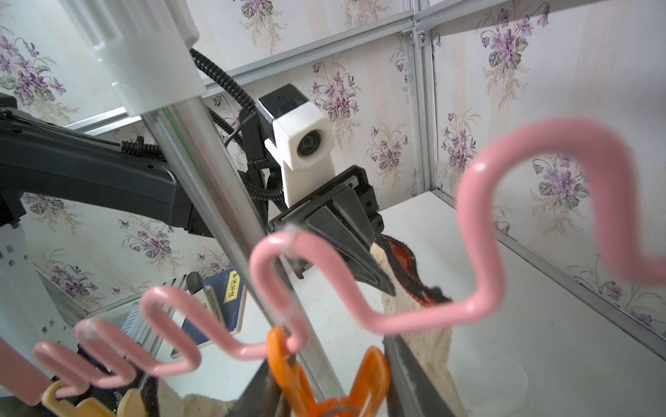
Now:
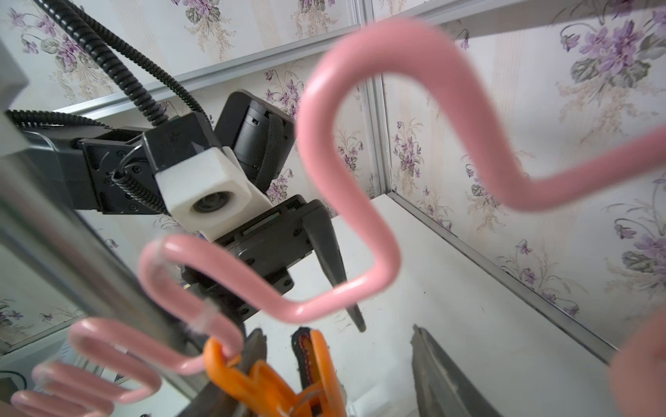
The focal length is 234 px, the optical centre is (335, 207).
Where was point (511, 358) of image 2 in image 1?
[594, 385]
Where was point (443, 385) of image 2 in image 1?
on the gripper
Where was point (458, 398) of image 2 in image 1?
on the gripper
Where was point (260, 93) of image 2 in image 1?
[306, 86]
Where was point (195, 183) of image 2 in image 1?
moved
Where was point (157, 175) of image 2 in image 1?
moved
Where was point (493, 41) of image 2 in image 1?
[583, 14]
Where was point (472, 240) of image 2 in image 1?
[535, 245]
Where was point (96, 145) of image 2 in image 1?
moved
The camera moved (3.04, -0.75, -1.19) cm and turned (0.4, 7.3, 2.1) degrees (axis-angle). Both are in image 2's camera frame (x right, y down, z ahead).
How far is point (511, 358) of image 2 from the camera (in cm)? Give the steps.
Match in image 1: (594, 385)
Lens distortion: small, but non-square pixels can throw off triangulation
Depth by eye ≈ 31.1 cm
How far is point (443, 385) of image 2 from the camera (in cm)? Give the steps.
Match in image 1: it moves with the camera, so can't triangulate
Depth by eye ≈ 6.7 cm
